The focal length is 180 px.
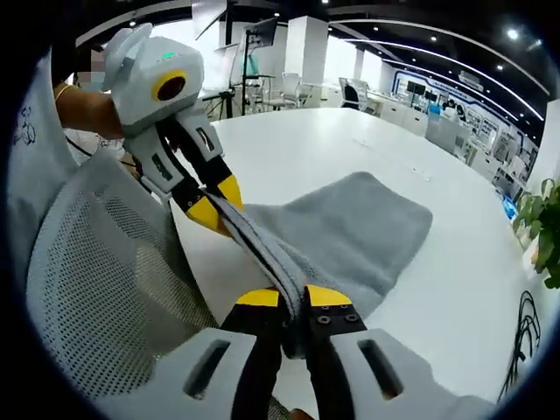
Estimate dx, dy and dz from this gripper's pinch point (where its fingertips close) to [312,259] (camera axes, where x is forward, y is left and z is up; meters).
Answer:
(0.091, -0.017, -0.013)

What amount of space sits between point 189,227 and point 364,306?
0.863ft

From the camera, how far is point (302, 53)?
3.273 meters

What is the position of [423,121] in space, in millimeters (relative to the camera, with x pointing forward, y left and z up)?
(1886, -1862, 1156)

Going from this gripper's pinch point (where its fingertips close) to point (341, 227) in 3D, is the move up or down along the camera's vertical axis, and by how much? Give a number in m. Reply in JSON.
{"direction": "up", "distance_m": 0.022}

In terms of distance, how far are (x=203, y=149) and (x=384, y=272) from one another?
249mm

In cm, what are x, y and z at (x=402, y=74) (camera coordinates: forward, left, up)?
(478.7, -436.6, 498.0)

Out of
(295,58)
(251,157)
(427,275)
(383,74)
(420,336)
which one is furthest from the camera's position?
(383,74)

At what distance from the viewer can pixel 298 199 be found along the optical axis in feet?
0.977

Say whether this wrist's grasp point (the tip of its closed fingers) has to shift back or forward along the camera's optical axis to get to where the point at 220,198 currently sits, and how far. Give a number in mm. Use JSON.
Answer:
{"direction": "forward", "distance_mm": 31}

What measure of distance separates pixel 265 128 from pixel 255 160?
25.7cm

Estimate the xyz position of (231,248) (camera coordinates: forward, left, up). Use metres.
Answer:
(0.233, 0.078, -0.060)

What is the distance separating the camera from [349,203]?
29.7 centimetres

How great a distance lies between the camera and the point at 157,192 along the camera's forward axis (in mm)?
124

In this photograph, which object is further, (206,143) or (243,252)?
(243,252)

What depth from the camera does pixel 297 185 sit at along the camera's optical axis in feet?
1.153

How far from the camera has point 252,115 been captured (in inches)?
30.25

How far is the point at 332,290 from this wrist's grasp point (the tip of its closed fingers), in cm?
3.2

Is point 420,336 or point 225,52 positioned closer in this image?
point 420,336

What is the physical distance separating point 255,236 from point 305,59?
4.759m

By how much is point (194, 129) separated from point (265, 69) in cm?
504.3

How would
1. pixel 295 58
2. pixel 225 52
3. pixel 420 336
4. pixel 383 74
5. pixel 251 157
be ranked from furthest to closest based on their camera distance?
pixel 383 74
pixel 295 58
pixel 225 52
pixel 251 157
pixel 420 336

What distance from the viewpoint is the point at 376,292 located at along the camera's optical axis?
0.608 feet

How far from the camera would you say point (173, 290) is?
0.547ft

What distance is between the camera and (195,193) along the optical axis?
0.467ft

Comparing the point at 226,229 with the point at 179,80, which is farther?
the point at 226,229

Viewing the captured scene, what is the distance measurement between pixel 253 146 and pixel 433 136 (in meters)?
2.336
